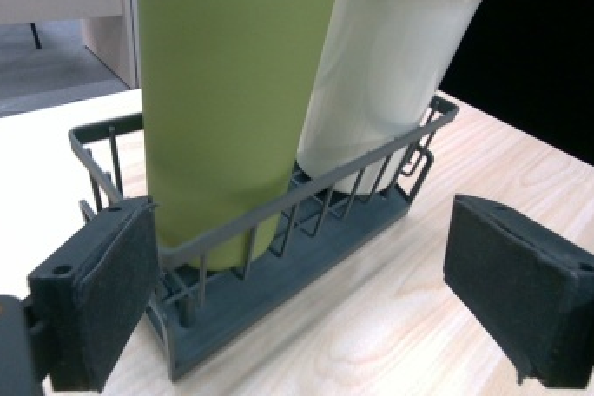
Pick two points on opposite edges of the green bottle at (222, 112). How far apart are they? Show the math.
Actual size: about 6.2 cm
Edge pixels: (143, 112), (304, 112)
Size in the image = 304 - 143 = 161 px
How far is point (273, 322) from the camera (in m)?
0.232
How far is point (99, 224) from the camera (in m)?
0.080
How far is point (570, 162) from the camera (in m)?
0.439
